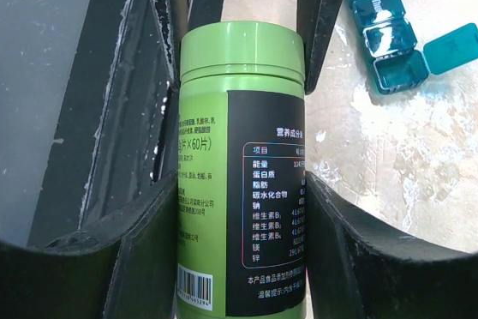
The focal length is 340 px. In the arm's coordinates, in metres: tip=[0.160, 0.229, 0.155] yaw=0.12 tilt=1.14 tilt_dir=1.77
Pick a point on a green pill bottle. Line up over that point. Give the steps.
Green pill bottle: at (241, 150)
Where the gripper would land: (242, 178)
Offset right in the image: about 0.007 m
Offset up in the image: about 0.003 m
Image right, in the arm's axes = (cos(yaw), sin(yaw)) = (cos(0.12), sin(0.12)) = (0.993, 0.120)
Image up, in the arm's axes = (-sin(yaw), cos(yaw)) = (-0.120, 0.993)
Move = offset right * image right + offset up * image up = 0.007 * (0.993, 0.120) + 0.003 * (-0.120, 0.993) = (0.007, 0.004) m
New position = tip + move = (0.160, 0.229) + (0.007, 0.004) = (0.167, 0.233) m
Distance to move = sqrt(0.007^2 + 0.004^2) = 0.008 m
Lined up to begin with (within 0.02 m)? 0.008 < 0.02, so yes
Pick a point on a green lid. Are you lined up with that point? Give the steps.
Green lid: at (228, 47)
Where the gripper would land: (242, 178)
Offset right in the image: about 0.004 m
Offset up in the image: about 0.038 m
Image right, in the arm's axes = (cos(yaw), sin(yaw)) = (cos(0.12), sin(0.12)) = (0.993, 0.120)
Image up, in the arm's axes = (-sin(yaw), cos(yaw)) = (-0.120, 0.993)
Move = offset right * image right + offset up * image up = 0.004 * (0.993, 0.120) + 0.038 * (-0.120, 0.993) = (-0.001, 0.038) m
New position = tip + move = (0.160, 0.229) + (-0.001, 0.038) = (0.159, 0.267) m
Distance to move = sqrt((-0.001)^2 + 0.038^2) = 0.038 m
Lined up (within 0.02 m)? 0.038 >= 0.02, so no
